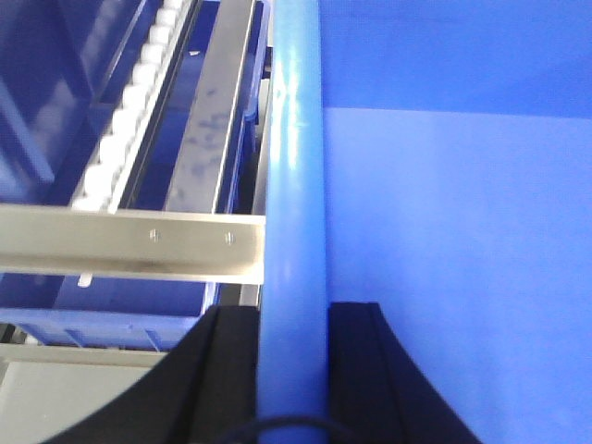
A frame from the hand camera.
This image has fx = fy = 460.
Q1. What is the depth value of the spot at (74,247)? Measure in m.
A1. About 0.380 m.

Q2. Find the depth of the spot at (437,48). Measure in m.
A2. About 0.268 m.

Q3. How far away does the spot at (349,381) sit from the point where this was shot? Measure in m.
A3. About 0.083 m.

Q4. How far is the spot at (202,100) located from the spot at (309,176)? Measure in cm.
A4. About 32.2 cm.

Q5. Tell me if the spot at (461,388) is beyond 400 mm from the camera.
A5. No.

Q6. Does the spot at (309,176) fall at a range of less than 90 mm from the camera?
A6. No.

